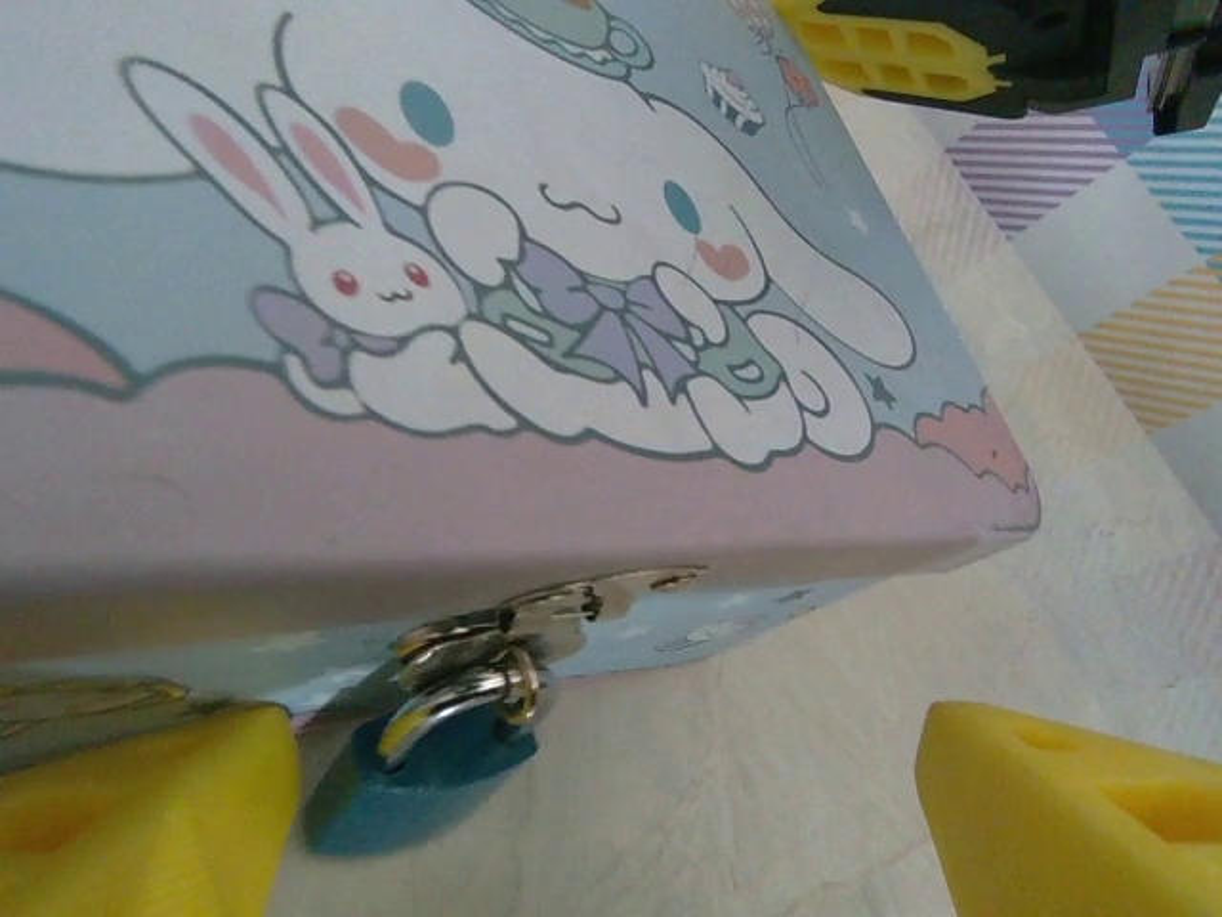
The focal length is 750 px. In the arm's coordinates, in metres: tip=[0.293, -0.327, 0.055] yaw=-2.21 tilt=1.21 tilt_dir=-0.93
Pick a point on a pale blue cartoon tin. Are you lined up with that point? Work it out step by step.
Pale blue cartoon tin: pixel (571, 287)
Going straight down, the gripper lands at: (464, 805)
Gap right in the image ~ -0.031 m, after correcting for the viewing angle (in raw pixels, the point is right of the landing spot)
Gap up in the image ~ 0.030 m
Image right, in the arm's axes = (cos(yaw), sin(yaw)) = (cos(-2.21), sin(-2.21)) = (-0.597, -0.803)
Image up, in the arm's axes = (-sin(yaw), cos(yaw)) = (0.803, -0.597)
Move = gap right * image right + gap up * image up = -0.031 * (-0.597, -0.803) + 0.030 * (0.803, -0.597) = (0.043, 0.007) m
Goal = tip + move = (0.293, -0.327) + (0.043, 0.007) = (0.336, -0.320) m
Distance to move = sqrt(0.043**2 + 0.007**2) = 0.044 m
Lined up (within 0.02 m)? 0.044 >= 0.02, so no
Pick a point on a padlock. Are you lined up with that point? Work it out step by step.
Padlock: pixel (411, 774)
Going straight down, the gripper lands at: (464, 805)
Gap right in the image ~ -0.020 m
Gap up in the image ~ -0.004 m
Image right, in the arm's axes = (cos(yaw), sin(yaw)) = (cos(-2.21), sin(-2.21)) = (-0.597, -0.803)
Image up, in the arm's axes = (-sin(yaw), cos(yaw)) = (0.803, -0.597)
Move = gap right * image right + gap up * image up = -0.020 * (-0.597, -0.803) + (-0.004) * (0.803, -0.597) = (0.009, 0.018) m
Goal = tip + move = (0.293, -0.327) + (0.009, 0.018) = (0.302, -0.309) m
Distance to move = sqrt(0.009**2 + 0.018**2) = 0.02012 m
Lined up (within 0.02 m)? 0.02012 >= 0.02, so no
